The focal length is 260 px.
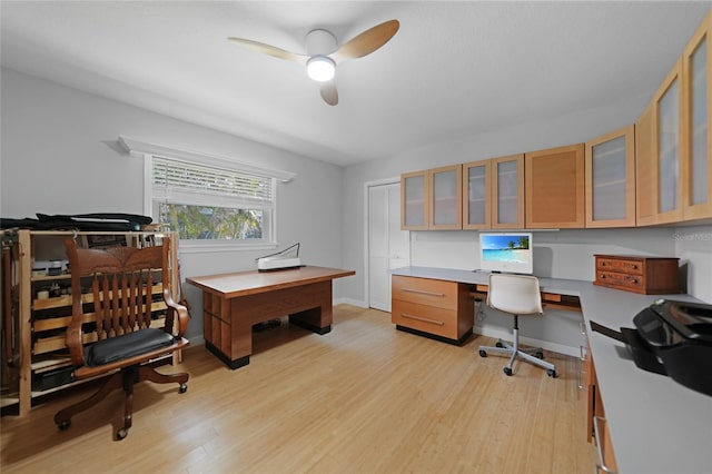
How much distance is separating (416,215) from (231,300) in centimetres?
230

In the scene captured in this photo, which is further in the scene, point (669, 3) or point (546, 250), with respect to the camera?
point (546, 250)

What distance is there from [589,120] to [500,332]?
2.29 m

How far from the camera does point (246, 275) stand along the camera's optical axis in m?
2.86

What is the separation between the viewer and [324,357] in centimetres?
250

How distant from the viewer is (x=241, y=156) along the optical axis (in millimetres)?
3156

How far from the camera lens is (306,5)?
1.37 meters

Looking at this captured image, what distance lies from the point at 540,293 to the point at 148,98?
3799 mm

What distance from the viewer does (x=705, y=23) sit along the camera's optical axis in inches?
38.6

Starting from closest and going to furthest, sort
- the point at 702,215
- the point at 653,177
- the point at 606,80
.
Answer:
the point at 702,215 < the point at 653,177 < the point at 606,80

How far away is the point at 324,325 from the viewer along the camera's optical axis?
10.1 feet

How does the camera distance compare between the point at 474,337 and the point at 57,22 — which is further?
the point at 474,337

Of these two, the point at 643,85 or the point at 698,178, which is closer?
the point at 698,178

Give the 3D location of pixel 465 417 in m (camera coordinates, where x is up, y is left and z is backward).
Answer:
(-1.18, -0.72, -1.69)

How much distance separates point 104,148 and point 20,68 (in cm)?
64

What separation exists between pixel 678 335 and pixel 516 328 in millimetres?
1786

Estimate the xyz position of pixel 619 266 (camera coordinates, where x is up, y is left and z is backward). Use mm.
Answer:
(-229, -2046, -2012)

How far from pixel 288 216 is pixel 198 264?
1303 mm

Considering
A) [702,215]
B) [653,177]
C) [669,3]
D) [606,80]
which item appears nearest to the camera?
[702,215]

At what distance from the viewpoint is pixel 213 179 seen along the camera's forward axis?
2963mm

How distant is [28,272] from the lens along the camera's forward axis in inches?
66.1

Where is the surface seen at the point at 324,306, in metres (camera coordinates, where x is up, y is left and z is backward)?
(-0.84, 0.38, -3.12)

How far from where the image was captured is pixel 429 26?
4.91 ft
